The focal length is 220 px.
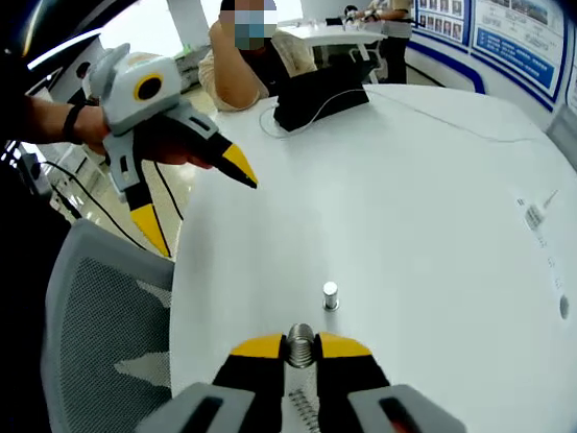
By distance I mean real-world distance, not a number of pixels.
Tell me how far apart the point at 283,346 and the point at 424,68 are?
3.64m

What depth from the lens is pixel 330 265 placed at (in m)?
0.24

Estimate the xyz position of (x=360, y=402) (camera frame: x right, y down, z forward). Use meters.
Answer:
(0.020, 0.053, 0.044)

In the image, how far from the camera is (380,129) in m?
0.38

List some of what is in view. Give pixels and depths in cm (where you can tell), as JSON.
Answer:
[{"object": "seated person", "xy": [246, 50]}, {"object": "small spring", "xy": [299, 335], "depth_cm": 10.5}]

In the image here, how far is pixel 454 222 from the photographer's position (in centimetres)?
23.7

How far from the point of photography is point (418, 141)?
34.4cm

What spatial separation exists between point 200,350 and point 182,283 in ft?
0.31

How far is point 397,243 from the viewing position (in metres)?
0.24

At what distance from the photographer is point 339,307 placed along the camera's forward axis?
21.2cm

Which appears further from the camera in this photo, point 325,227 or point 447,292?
point 325,227

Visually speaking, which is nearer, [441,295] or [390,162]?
[441,295]

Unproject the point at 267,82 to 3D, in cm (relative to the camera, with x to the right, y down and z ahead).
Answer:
(-8.2, -49.0, 69.5)

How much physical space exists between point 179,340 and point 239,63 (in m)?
0.60

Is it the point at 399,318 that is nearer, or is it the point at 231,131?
the point at 399,318

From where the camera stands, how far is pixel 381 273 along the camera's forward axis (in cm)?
22.3

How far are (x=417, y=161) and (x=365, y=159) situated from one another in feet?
0.30

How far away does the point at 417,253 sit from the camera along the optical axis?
22.7 cm
